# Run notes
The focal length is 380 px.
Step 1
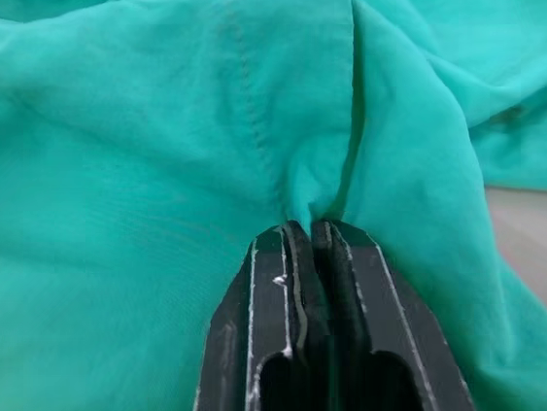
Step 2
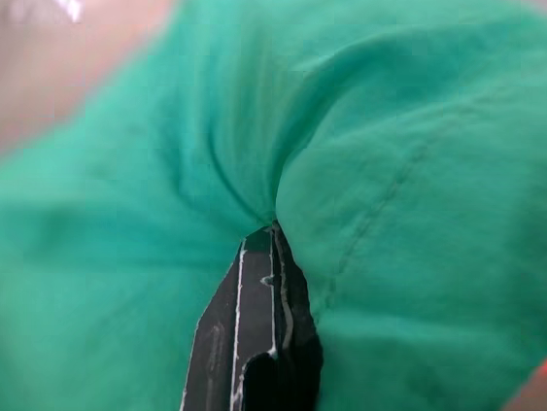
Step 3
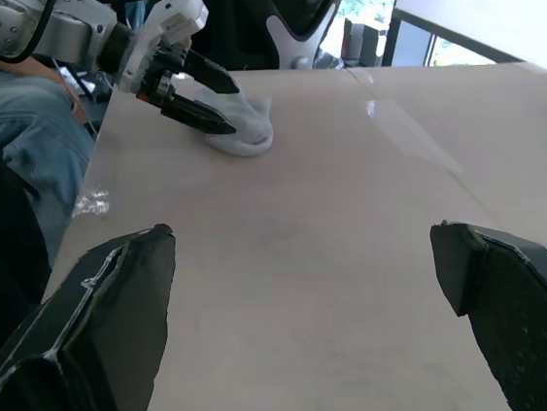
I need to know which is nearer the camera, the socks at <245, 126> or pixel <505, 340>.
The nearer one is pixel <505, 340>.

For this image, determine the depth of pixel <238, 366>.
Its depth is about 223 mm.

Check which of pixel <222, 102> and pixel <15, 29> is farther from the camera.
Pixel <222, 102> sits farther back.

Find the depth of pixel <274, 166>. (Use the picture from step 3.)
I'd estimate 404 mm.

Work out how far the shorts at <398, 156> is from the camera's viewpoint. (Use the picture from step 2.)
66 mm, roughly.

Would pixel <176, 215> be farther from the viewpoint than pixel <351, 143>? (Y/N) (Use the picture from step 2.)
Y

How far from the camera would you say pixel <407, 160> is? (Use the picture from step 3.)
It's about 424 mm away.

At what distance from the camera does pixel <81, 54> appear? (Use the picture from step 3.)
Approximately 347 mm.

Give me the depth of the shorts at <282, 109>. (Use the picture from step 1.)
Looks like 96 mm.

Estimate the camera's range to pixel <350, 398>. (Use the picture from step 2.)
Estimated at 63 mm.

